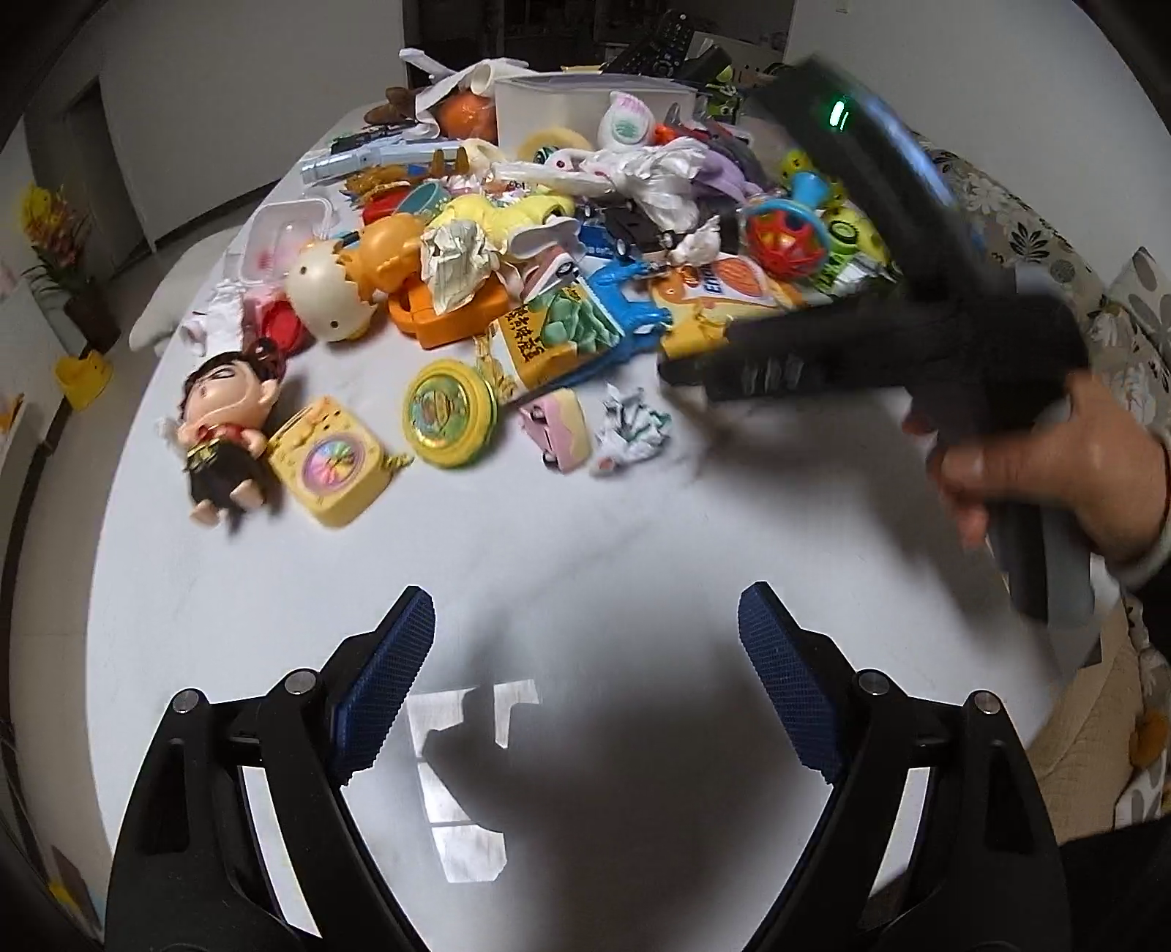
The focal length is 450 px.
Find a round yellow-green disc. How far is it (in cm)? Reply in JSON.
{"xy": [451, 421], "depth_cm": 18.7}
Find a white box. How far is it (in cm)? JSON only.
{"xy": [579, 102], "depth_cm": 30.3}
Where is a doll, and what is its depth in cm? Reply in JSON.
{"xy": [219, 431], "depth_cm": 15.4}
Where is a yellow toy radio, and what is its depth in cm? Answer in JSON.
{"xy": [330, 462], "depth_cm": 17.7}
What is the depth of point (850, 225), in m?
0.274
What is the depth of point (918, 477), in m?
0.210
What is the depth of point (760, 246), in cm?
26.7
